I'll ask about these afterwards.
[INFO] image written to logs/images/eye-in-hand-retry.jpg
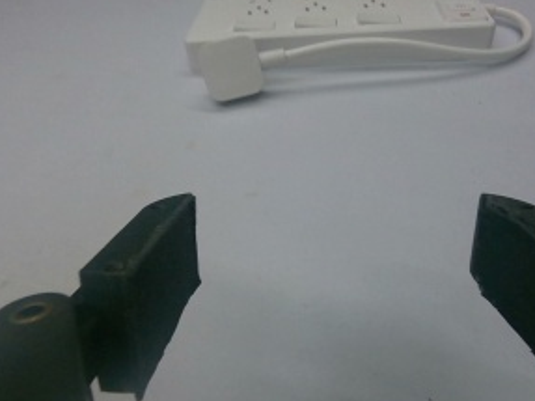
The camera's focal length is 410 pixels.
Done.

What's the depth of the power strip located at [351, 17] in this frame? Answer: Roughly 11in
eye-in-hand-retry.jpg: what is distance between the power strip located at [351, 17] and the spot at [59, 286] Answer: Roughly 10in
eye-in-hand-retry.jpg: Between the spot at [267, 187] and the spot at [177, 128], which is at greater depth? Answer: The spot at [177, 128]
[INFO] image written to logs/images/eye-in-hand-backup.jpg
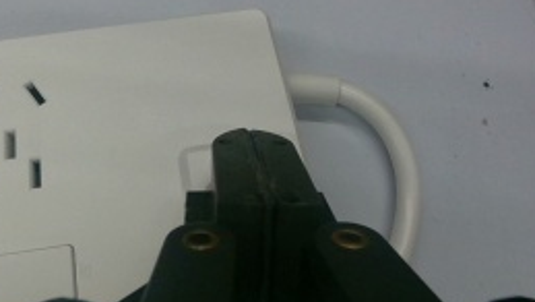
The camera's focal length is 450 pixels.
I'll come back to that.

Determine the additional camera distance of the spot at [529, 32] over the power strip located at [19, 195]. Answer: Roughly 3in
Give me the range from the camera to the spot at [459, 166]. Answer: Roughly 6in
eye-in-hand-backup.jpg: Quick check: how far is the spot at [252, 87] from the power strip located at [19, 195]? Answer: Roughly 3in
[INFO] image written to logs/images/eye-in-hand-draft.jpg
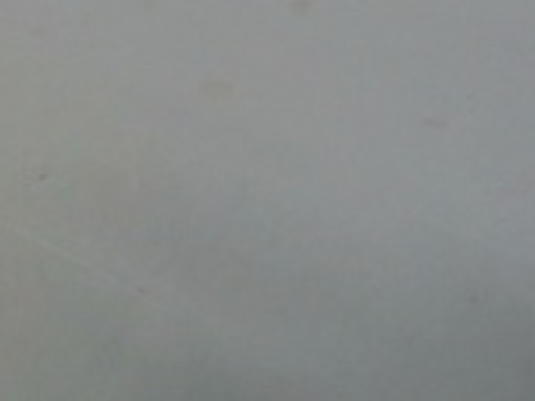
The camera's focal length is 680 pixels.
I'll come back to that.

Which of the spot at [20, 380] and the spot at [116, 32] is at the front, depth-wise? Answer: The spot at [20, 380]
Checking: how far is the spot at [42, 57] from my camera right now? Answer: Roughly 8in
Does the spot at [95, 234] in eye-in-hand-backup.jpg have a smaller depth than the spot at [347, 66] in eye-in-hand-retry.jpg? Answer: Yep
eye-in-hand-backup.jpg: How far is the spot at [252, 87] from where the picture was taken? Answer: Roughly 5in
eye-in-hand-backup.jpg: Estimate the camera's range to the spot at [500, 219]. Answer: Roughly 6in
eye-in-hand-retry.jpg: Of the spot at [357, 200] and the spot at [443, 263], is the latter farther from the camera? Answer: Nope
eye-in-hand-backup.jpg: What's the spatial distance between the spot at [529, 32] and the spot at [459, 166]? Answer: Roughly 3in
